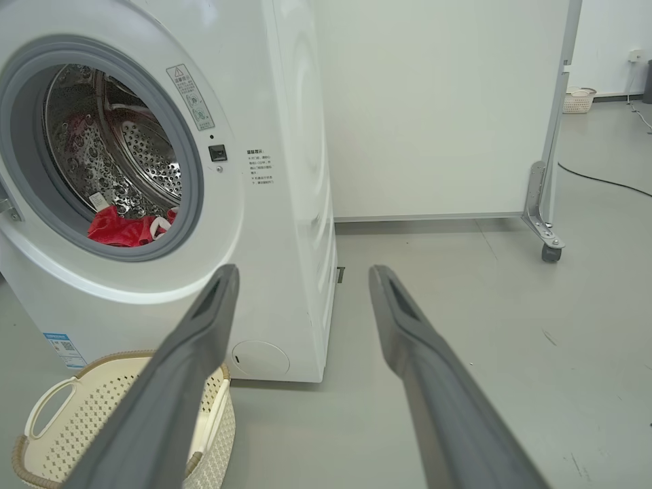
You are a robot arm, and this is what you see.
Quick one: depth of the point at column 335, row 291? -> approximately 90.5 cm
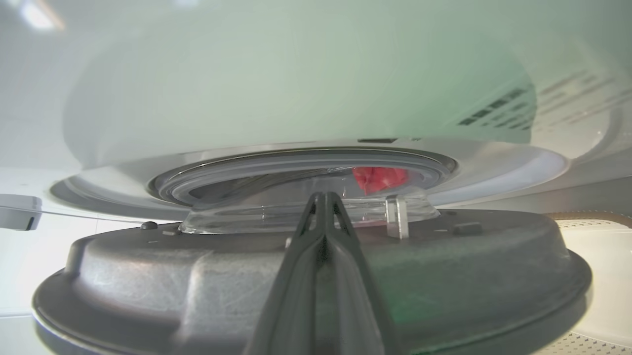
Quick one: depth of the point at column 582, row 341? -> approximately 34.5 cm
